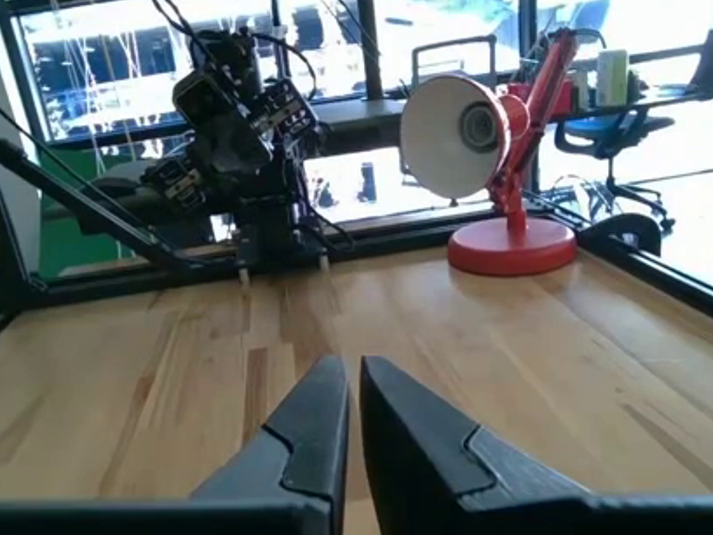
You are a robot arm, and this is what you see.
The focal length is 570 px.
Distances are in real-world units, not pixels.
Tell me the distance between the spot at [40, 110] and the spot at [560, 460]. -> The vector from the spot at [40, 110] to the spot at [560, 460] has a length of 3.6 metres.
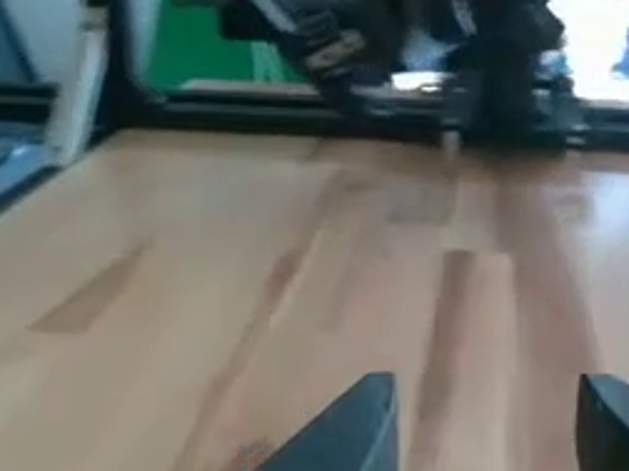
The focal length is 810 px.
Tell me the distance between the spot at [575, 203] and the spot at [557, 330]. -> The vector from the spot at [575, 203] to the spot at [557, 330] has a length of 0.2 metres.
